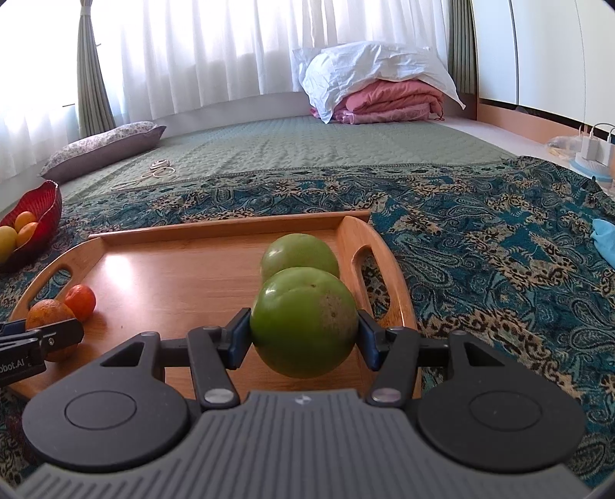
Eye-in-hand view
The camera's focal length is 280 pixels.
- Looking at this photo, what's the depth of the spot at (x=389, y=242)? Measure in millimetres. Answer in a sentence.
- From where the picture was taken, the spot at (x=389, y=242) is about 292 millimetres away.
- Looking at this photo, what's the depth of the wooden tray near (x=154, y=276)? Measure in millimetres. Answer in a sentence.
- From where the picture was taken, the wooden tray near (x=154, y=276) is about 266 millimetres away.
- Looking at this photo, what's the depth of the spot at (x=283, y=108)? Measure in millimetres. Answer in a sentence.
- From where the picture was taken, the spot at (x=283, y=108) is about 1496 millimetres away.
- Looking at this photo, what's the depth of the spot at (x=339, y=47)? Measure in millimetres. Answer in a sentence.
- From where the picture was taken, the spot at (x=339, y=47) is about 1182 millimetres away.
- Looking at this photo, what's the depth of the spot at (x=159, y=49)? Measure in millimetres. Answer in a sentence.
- From where the picture was taken, the spot at (x=159, y=49) is about 1226 millimetres away.
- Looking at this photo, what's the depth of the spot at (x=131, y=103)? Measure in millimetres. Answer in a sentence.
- From where the picture was taken, the spot at (x=131, y=103) is about 1383 millimetres away.
